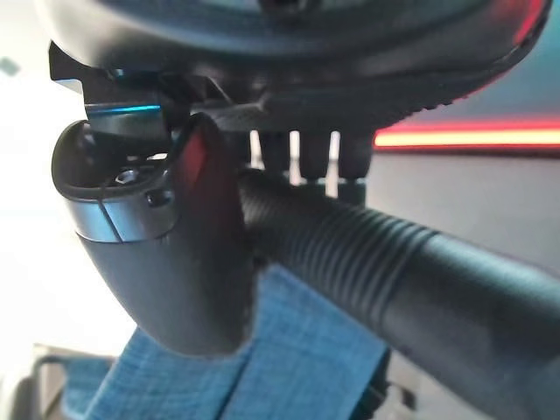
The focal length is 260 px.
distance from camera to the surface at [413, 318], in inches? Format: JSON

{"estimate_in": 2.5}

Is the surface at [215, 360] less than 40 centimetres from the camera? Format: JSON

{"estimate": true}

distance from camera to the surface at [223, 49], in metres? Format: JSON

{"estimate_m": 0.047}

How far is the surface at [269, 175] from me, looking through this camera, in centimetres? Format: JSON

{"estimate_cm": 11.0}

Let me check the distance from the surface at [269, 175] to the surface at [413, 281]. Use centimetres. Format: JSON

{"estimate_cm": 6.8}

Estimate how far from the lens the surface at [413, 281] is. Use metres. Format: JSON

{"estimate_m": 0.064}

